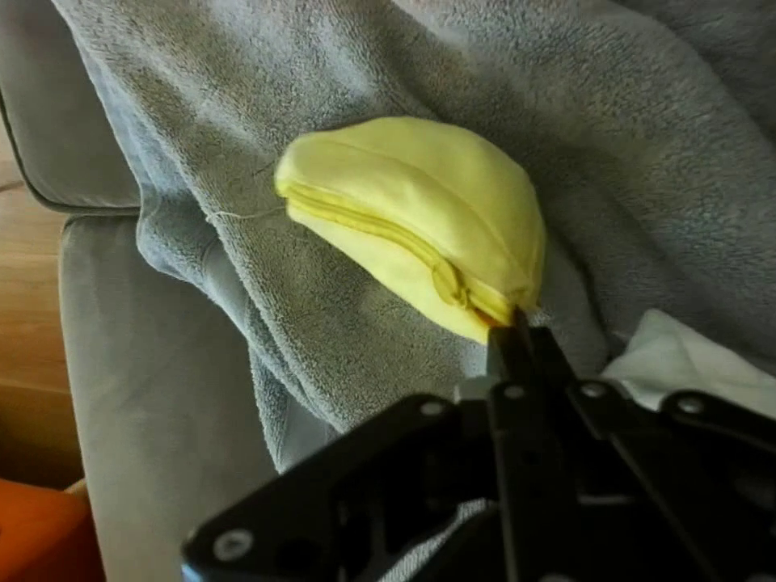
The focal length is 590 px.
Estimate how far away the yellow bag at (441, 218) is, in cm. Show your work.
Real size ≈ 9.1 cm
Opposite edges: (323, 131), (541, 291)
Size in pixels = √((541 − 323)² + (291 − 131)²) = 270 px
Depth = focal length × real size ÷ size in pixels = 590 × 9.1 ÷ 270 = 19.9 cm
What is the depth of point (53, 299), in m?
1.150
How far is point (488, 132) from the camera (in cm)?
30.2
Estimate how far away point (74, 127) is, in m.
0.418
